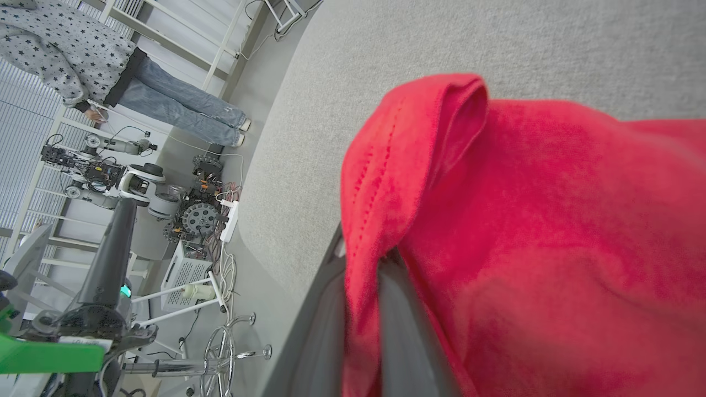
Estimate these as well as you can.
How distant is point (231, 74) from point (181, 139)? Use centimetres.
Around 85.4 centimetres.
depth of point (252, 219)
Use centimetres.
Around 42.7 centimetres.
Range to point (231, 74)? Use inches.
Around 107.6 inches.
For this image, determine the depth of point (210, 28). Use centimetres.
Around 251.9 centimetres.
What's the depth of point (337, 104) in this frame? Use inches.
Around 12.1 inches.
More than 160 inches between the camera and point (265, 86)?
No.
